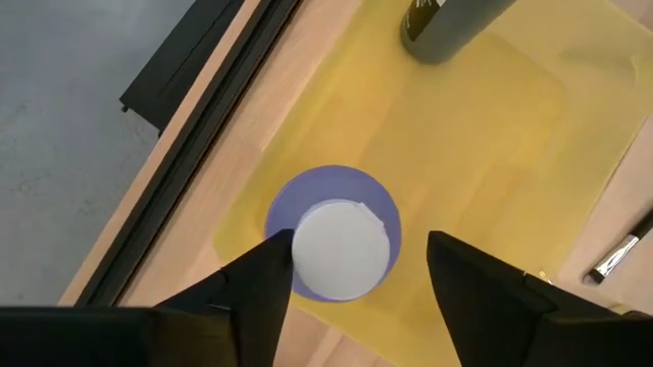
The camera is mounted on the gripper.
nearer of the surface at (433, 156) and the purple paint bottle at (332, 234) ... the purple paint bottle at (332, 234)
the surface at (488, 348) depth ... 7.2 centimetres
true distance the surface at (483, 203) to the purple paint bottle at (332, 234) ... 21.2 centimetres
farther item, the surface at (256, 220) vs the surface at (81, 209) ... the surface at (81, 209)
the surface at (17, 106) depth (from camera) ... 104.2 centimetres
